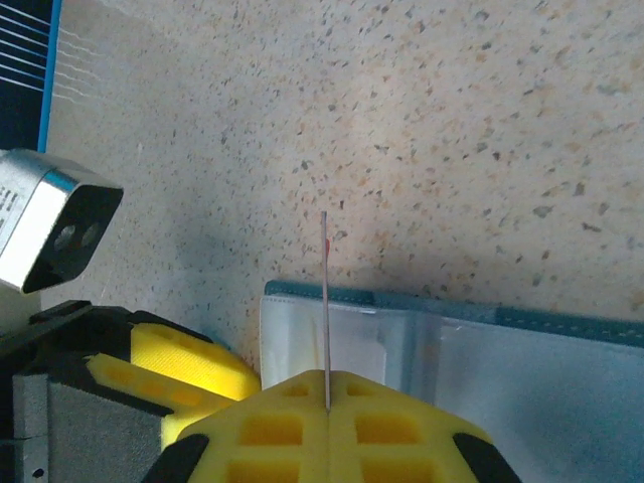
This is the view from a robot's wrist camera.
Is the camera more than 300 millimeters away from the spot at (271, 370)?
no

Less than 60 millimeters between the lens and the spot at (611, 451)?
no

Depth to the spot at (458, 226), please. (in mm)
approx. 121 millimeters

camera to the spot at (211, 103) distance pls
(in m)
approx. 0.233 meters

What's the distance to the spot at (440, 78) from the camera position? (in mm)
approx. 130 millimeters

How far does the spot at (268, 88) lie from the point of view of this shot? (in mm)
approx. 195 millimeters

